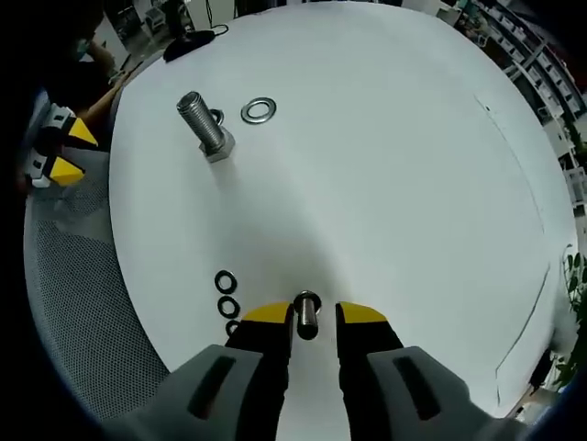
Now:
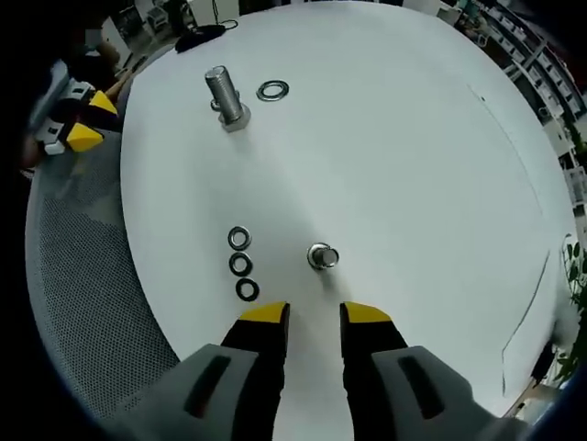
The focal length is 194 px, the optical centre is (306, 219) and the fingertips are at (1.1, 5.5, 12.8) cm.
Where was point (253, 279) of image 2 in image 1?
[234, 298]
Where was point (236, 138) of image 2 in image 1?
[219, 168]
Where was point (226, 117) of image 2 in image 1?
[207, 146]
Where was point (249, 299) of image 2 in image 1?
[229, 316]
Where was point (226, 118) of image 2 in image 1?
[207, 147]
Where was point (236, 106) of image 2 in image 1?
[216, 134]
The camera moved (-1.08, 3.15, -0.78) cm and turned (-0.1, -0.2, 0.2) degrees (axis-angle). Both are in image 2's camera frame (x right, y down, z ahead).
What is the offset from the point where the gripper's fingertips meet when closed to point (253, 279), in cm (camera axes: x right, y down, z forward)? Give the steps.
Same point in image 1: (234, 298)
Lens distortion: too large to triangulate
Depth ≈ 14.2 cm
Right of the camera ≈ -4.1 cm
Down from the camera ≈ 4.7 cm
From the fingertips = (right, down, depth) − fingertips = (-4.1, 4.7, 14.2) − (1.1, 5.5, 12.8) = (-5.2, -0.8, 1.4) cm
Would closing now pinch that exact spot? no
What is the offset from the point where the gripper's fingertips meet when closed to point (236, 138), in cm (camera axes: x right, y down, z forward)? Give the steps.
Same point in image 1: (219, 168)
Lens distortion: too large to triangulate
Depth ≈ 16.7 cm
Right of the camera ≈ -6.8 cm
Down from the camera ≈ -7.9 cm
From the fingertips = (right, down, depth) − fingertips = (-6.8, -7.9, 16.7) − (1.1, 5.5, 12.8) = (-7.9, -13.4, 3.9) cm
Would closing now pinch that exact spot? no
